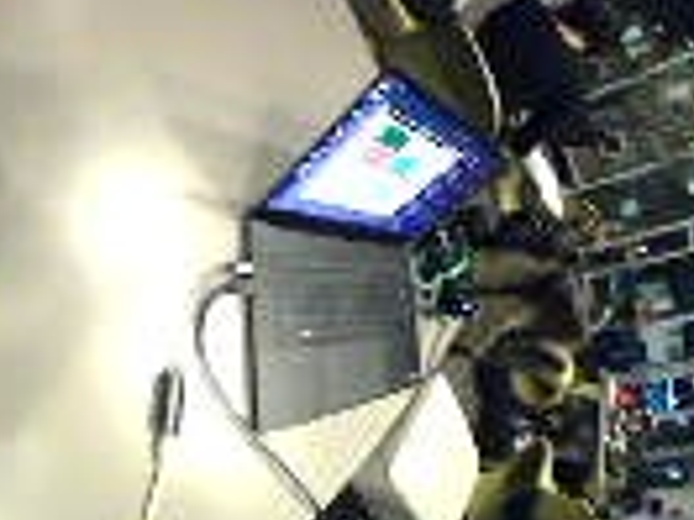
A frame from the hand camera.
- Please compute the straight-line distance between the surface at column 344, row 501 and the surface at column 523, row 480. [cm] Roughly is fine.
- roughly 151 centimeters
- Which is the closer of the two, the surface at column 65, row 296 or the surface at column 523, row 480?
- the surface at column 65, row 296
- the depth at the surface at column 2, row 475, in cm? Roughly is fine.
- roughly 21 centimeters
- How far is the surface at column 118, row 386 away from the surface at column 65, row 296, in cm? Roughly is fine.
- roughly 9 centimeters
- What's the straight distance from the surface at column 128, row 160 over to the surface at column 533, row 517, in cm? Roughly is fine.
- roughly 284 centimeters
